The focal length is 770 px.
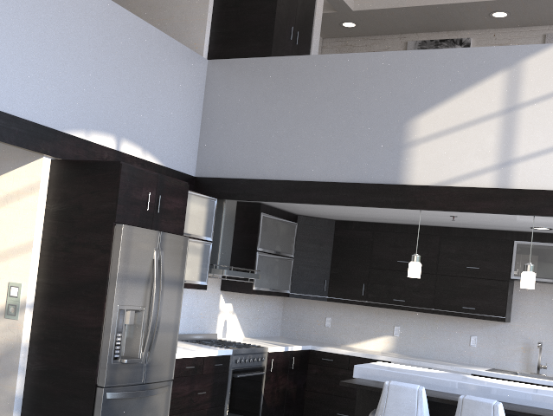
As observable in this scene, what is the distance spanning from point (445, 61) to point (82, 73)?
112 inches

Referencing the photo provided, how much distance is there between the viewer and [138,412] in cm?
530

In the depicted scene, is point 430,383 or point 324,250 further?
point 324,250

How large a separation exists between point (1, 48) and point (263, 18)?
111 inches

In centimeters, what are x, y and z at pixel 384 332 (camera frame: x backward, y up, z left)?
(-855, -138, -120)

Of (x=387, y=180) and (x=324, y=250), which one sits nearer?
(x=387, y=180)

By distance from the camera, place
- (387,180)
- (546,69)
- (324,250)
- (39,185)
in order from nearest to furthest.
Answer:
1. (39,185)
2. (546,69)
3. (387,180)
4. (324,250)

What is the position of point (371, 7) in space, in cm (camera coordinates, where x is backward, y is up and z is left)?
(-868, 219, -104)

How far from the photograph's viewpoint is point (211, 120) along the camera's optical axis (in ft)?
23.4

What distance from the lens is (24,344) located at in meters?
5.20

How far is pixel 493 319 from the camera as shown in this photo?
25.5 ft

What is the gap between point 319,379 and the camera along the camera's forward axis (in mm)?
8076

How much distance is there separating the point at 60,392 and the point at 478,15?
6026 mm

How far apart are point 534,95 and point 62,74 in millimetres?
3486

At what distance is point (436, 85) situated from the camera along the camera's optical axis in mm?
6284

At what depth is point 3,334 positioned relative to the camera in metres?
5.25

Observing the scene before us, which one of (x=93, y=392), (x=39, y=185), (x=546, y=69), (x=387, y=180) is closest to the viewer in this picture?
(x=93, y=392)

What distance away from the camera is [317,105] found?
6.70m

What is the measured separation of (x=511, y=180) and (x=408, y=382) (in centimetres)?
173

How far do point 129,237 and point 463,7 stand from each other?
196 inches

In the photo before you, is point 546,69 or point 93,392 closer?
point 93,392

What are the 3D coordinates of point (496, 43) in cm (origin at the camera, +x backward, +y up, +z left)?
(-890, 182, -245)

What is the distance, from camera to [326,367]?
26.5 feet
